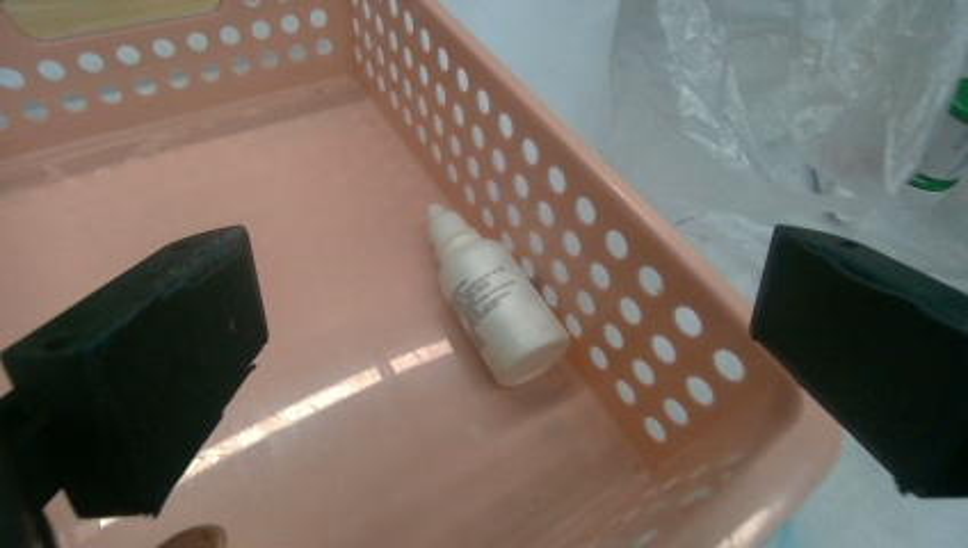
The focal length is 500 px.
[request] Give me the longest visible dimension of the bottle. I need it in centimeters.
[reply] Roughly 8.1 cm at its longest.
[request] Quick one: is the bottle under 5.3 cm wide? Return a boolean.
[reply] true
